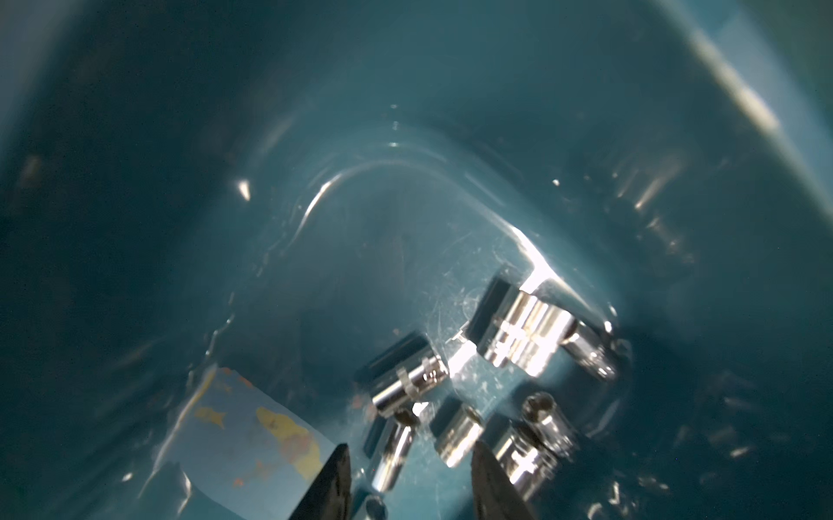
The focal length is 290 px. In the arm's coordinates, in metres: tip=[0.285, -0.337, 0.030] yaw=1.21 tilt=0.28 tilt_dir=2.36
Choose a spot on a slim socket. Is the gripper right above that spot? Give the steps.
Slim socket: at (393, 450)
Going straight down, the gripper lands at: (408, 406)
Offset right in the image ≈ -0.007 m
Offset up in the image ≈ -0.019 m
Image right, in the arm's axes = (cos(yaw), sin(yaw)) = (cos(1.21), sin(1.21)) = (0.353, 0.936)
Image up, in the arm's axes = (-sin(yaw), cos(yaw)) = (-0.936, 0.353)
Move = offset right · image right + offset up · image up = -0.007 · (0.353, 0.936) + (-0.019) · (-0.936, 0.353) = (0.015, -0.013) m
New position = tip + move = (0.285, -0.337) + (0.015, -0.013) = (0.300, -0.350) m
Distance to move = √(0.015² + (-0.013)²) = 0.01985 m
Lined up (within 0.02 m)? 0.01985 < 0.02, so yes
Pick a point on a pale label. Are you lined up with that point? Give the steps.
Pale label: at (253, 432)
Going straight down, the gripper lands at: (408, 406)
Offset right in the image ≈ -0.056 m
Offset up in the image ≈ -0.006 m
Image right, in the arm's axes = (cos(yaw), sin(yaw)) = (cos(1.21), sin(1.21)) = (0.353, 0.936)
Image up, in the arm's axes = (-sin(yaw), cos(yaw)) = (-0.936, 0.353)
Move = offset right · image right + offset up · image up = -0.056 · (0.353, 0.936) + (-0.006) · (-0.936, 0.353) = (-0.014, -0.055) m
New position = tip + move = (0.285, -0.337) + (-0.014, -0.055) = (0.271, -0.392) m
Distance to move = √((-0.014)² + (-0.055)²) = 0.057 m
Lined up (within 0.02 m)? 0.057 ≥ 0.02, so no
